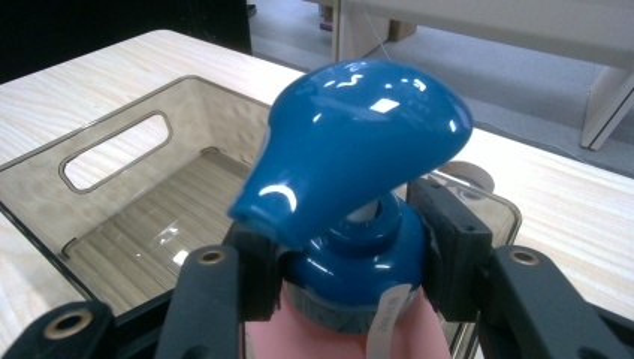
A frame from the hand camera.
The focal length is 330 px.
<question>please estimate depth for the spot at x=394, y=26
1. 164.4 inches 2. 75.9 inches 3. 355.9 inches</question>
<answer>2</answer>
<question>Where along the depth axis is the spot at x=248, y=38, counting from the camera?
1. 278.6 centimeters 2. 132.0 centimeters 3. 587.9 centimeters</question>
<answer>2</answer>
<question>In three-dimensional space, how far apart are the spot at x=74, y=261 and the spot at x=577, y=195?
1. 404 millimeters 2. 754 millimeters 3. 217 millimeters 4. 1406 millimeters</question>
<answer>1</answer>
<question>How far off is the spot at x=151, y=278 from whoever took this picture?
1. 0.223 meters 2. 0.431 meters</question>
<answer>1</answer>
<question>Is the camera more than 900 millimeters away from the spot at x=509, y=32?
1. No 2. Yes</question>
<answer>2</answer>
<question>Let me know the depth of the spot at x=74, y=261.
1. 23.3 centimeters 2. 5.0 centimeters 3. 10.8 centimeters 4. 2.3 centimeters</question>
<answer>1</answer>
